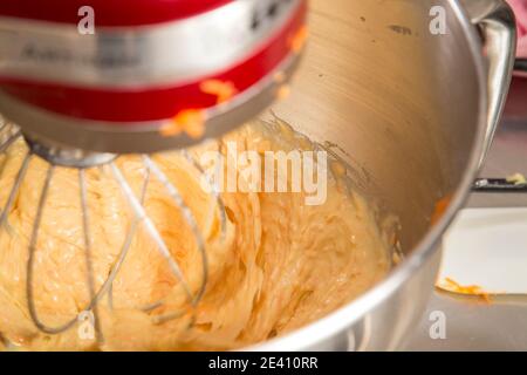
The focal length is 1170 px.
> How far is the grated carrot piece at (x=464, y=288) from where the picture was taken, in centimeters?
around 59.9 centimeters
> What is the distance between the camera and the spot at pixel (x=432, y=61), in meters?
around 0.517 meters
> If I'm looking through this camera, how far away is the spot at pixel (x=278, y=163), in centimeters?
around 62.2 centimeters
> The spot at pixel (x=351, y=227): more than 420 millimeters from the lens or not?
yes
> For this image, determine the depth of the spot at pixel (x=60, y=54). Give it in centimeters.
around 38.6 centimeters
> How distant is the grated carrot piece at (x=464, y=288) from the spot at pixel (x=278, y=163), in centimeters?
around 11.7 centimeters
